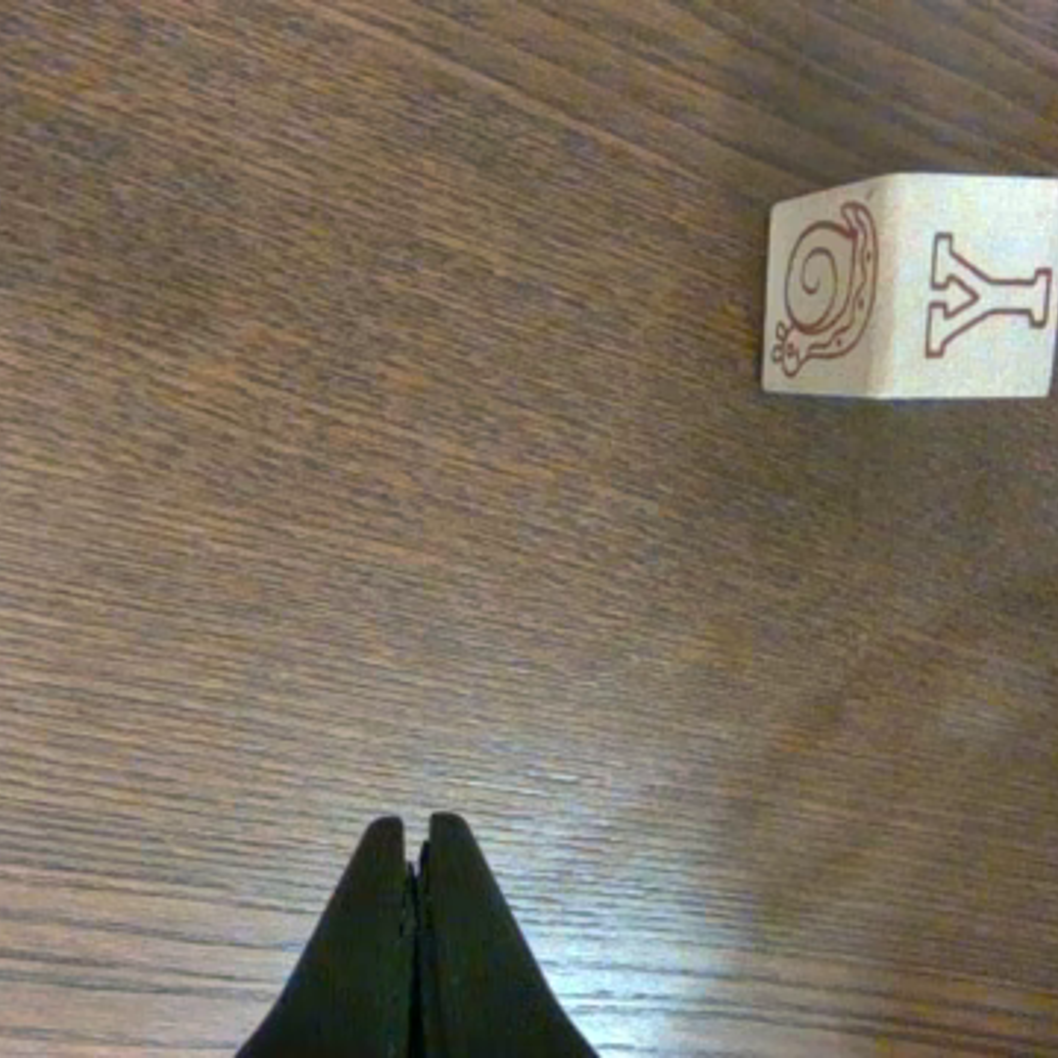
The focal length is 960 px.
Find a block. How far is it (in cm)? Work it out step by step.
Location: (915, 254)
Endpoints: (912, 399), (921, 176)
Size in the image = sqrt((921 - 912)**2 + (399 - 176)**2) = 223 px
Actual size ~ 3.0 cm
Distance from the camera = focal length * actual size / size in the image = 960 * 3.0 / 223 = 12.9 cm
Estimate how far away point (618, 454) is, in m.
0.158
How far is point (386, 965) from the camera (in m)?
0.066
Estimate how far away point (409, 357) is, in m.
0.148
